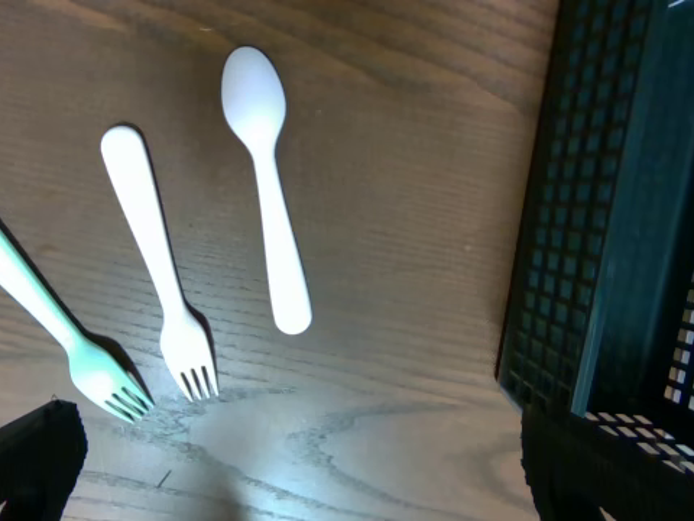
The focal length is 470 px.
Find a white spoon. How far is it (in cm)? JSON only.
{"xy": [252, 87], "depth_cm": 25.2}
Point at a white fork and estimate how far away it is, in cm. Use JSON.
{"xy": [184, 339], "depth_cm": 26.9}
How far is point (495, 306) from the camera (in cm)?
29.2
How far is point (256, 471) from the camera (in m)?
0.290
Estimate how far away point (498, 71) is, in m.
0.271
